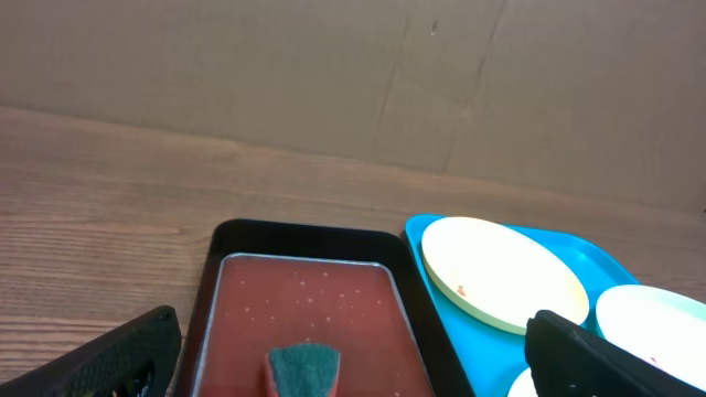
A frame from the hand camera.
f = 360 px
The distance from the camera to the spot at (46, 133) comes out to 47.4 cm.
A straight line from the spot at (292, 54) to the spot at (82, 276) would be 39.6 cm long.
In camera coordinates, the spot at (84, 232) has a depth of 33.8 cm.
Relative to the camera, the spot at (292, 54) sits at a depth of 53.9 cm.
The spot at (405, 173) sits 63.0 cm from the camera.
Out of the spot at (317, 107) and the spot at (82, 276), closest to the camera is the spot at (82, 276).
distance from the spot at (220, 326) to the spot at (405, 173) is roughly 42.8 cm
